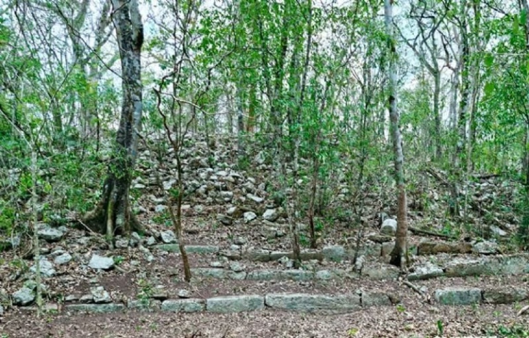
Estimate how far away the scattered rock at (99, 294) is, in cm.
362.3
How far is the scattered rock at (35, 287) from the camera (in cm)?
353.3
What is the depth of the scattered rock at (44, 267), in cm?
384.8
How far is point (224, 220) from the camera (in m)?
6.32
